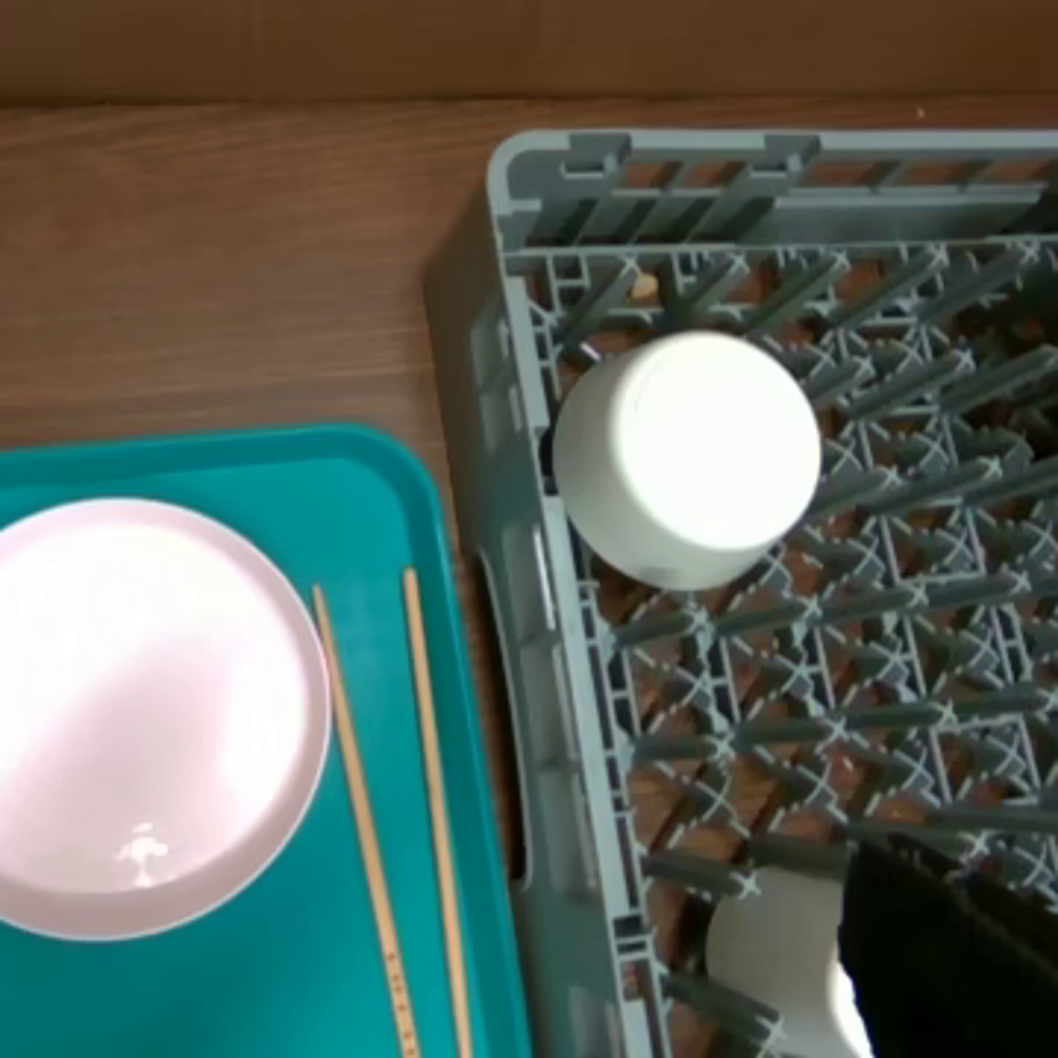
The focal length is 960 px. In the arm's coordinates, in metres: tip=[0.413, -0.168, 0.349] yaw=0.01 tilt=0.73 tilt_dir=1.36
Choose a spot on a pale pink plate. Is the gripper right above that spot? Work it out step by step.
Pale pink plate: pixel (107, 721)
Where the gripper would land: (239, 797)
Gap right in the picture: about -0.060 m
Gap up in the picture: about 0.032 m
Picture right, in the arm's axes = (cos(yaw), sin(yaw)) = (cos(0.01), sin(0.01)) = (1.000, 0.010)
Picture up, in the arm's axes = (-sin(yaw), cos(yaw)) = (-0.010, 1.000)
Move = gap right * picture right + gap up * picture up = -0.060 * (1.000, 0.010) + 0.032 * (-0.010, 1.000) = (-0.060, 0.031) m
Target = tip + move = (0.413, -0.168) + (-0.060, 0.031) = (0.353, -0.137) m
Length of the move = sqrt((-0.060)^2 + 0.031^2) = 0.068 m
Lined up (within 0.02 m)? 0.068 >= 0.02, so no
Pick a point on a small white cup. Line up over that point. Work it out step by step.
Small white cup: pixel (689, 439)
Where the gripper would land: (239, 797)
Gap right in the picture: about 0.174 m
Gap up in the picture: about 0.147 m
Picture right, in the arm's axes = (cos(yaw), sin(yaw)) = (cos(0.01), sin(0.01)) = (1.000, 0.010)
Picture up, in the arm's axes = (-sin(yaw), cos(yaw)) = (-0.010, 1.000)
Move = gap right * picture right + gap up * picture up = 0.174 * (1.000, 0.010) + 0.147 * (-0.010, 1.000) = (0.173, 0.149) m
Target = tip + move = (0.413, -0.168) + (0.173, 0.149) = (0.586, -0.019) m
Length of the move = sqrt(0.173^2 + 0.149^2) = 0.228 m
Lined up already (within 0.02 m)? 0.228 >= 0.02, so no
